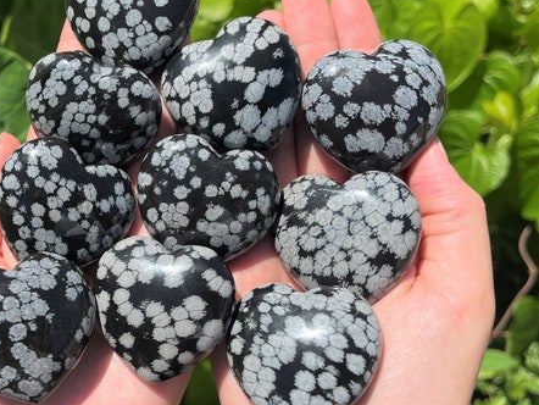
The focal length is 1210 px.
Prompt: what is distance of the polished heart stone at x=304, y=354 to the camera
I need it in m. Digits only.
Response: 0.36

